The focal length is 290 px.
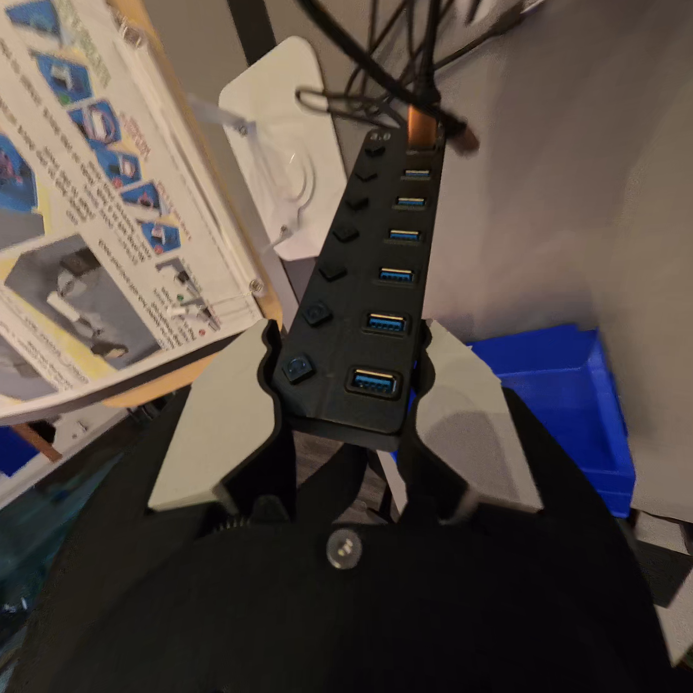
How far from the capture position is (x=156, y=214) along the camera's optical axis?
0.26 m

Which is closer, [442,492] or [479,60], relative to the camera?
[442,492]

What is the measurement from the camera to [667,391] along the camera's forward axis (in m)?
0.33

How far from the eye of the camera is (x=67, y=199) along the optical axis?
242mm

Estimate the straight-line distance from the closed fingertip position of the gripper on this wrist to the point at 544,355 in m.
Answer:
0.26

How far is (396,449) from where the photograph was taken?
0.09 m

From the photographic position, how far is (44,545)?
3.50 meters

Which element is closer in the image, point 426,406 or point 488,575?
point 488,575

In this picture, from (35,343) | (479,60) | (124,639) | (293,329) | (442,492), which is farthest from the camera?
(35,343)

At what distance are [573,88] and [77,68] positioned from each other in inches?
14.99

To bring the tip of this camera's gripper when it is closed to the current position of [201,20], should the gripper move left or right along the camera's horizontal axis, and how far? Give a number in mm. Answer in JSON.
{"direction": "left", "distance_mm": 172}

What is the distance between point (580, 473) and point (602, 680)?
0.04 m

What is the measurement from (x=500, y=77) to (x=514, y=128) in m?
0.04

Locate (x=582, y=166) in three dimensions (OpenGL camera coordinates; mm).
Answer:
(210, 160, -258)

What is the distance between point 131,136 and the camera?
0.23 m

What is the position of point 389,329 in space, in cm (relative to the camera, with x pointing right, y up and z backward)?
(1.5, 0.6, -9.8)

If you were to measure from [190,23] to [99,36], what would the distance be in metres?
0.22

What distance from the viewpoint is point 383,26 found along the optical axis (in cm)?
27.0

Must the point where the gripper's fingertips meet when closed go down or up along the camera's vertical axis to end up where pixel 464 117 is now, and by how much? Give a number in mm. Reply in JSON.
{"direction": "up", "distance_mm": 208}

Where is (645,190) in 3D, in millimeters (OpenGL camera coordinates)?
(255, 133, -248)

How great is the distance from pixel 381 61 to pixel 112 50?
22.7 cm

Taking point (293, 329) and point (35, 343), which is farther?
point (35, 343)

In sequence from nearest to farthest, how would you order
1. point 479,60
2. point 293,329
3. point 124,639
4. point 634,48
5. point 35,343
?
point 124,639 < point 293,329 < point 634,48 < point 479,60 < point 35,343

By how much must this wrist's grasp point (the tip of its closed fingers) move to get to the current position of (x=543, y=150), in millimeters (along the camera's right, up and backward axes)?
(179, 168, -122)

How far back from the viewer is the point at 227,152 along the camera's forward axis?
429mm

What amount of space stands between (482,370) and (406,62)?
33.2cm

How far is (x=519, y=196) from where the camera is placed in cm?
29.2
